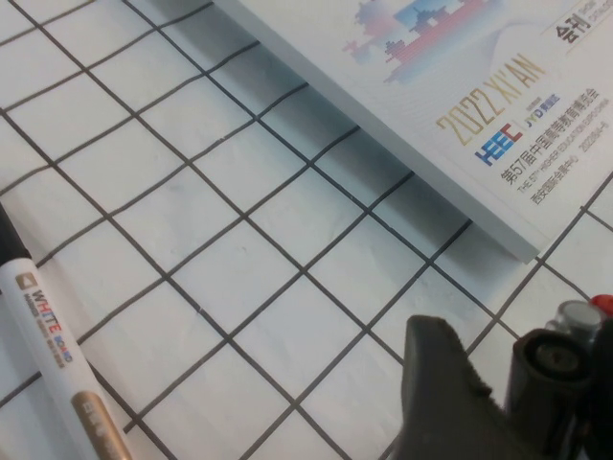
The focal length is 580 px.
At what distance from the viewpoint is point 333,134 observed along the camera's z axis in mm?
310

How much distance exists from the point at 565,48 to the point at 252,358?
250mm

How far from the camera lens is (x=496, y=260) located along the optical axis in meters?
0.287

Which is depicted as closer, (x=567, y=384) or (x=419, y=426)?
(x=419, y=426)

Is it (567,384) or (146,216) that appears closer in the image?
(567,384)

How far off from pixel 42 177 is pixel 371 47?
175mm

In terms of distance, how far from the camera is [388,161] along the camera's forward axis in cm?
30.6

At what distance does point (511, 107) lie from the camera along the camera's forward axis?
0.300 m

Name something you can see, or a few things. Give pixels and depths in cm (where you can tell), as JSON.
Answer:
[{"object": "black pen cap", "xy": [551, 369]}, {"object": "white marker", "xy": [53, 369], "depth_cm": 21.5}, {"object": "grey-ended pen", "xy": [578, 316], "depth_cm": 11.6}]

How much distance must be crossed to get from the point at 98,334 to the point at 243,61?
0.171 metres

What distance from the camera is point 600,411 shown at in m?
0.108

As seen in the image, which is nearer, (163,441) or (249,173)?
(163,441)

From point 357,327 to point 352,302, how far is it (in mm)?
12

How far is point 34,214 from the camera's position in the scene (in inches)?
10.18

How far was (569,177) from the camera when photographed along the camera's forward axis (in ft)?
0.927

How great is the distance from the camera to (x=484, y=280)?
0.280 meters

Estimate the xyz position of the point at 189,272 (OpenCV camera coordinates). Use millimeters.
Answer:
(-49, 15, 257)

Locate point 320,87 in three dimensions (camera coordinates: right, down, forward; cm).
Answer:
(1.0, -7.7, 29.8)
